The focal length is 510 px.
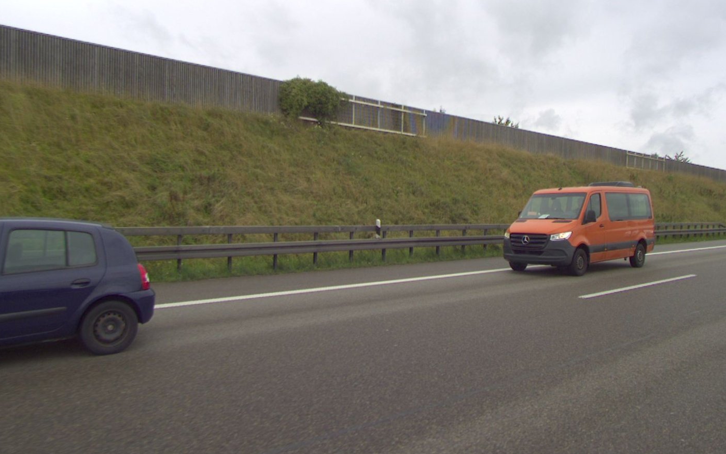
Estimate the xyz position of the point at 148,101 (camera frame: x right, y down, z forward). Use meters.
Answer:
(-9.42, -5.31, 22.48)

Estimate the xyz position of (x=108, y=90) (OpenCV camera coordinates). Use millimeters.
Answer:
(-10582, -5473, 21291)

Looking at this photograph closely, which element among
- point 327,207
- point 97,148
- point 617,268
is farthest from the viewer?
point 327,207

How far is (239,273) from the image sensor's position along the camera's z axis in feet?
41.8

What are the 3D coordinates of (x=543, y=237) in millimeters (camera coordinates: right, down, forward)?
(4590, 269, 13094)

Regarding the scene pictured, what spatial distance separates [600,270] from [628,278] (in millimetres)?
1972

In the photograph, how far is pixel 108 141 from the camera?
19012mm

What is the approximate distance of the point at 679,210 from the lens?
4486 centimetres

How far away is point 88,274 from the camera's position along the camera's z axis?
17.6ft

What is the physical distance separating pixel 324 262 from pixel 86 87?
14127 mm

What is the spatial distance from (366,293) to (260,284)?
2.60 metres

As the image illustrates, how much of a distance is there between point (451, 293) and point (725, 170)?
84372 mm

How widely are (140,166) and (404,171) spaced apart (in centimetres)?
1385

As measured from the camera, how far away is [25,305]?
196 inches

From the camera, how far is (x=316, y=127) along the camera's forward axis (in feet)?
89.7

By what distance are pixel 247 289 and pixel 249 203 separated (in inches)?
380

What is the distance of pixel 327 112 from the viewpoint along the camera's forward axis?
29330 mm

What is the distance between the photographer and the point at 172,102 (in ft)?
76.9

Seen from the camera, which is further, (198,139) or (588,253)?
(198,139)

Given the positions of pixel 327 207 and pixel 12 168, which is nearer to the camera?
pixel 12 168

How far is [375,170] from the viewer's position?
26.4 meters

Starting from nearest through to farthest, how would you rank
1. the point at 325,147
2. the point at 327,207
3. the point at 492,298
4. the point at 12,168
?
the point at 492,298 → the point at 12,168 → the point at 327,207 → the point at 325,147
